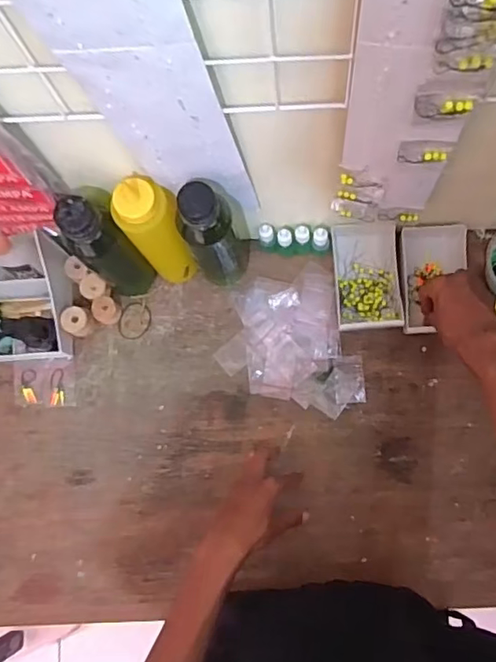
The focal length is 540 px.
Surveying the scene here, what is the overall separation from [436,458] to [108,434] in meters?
0.431

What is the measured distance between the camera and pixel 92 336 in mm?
747

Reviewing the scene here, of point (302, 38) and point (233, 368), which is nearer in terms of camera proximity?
point (302, 38)

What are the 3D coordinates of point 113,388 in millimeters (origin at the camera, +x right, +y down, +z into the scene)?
(-174, 80, 733)

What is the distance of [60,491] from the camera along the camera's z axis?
712mm

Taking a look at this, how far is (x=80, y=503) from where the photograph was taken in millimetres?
708

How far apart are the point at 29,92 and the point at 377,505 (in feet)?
1.854

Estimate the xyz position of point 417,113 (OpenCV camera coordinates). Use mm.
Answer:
(135, -167, 434)

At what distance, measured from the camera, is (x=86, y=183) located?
2.031 ft

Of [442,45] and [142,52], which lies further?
[142,52]

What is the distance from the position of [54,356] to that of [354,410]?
1.315 ft

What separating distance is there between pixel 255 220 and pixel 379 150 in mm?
222

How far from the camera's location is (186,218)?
1.938 ft

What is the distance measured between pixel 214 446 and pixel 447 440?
0.303 meters

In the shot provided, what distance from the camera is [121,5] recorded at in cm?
36.9

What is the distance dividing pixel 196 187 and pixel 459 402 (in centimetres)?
41.0

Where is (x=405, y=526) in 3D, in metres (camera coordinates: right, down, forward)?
(0.203, 0.252, 0.648)

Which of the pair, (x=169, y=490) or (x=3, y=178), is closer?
(x=3, y=178)

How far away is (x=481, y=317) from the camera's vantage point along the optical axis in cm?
56.0

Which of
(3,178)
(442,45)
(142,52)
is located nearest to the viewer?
(442,45)

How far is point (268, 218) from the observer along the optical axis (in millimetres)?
697

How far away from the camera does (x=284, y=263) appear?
738 mm

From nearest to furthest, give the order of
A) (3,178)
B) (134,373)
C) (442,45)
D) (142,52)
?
(442,45) < (142,52) < (3,178) < (134,373)
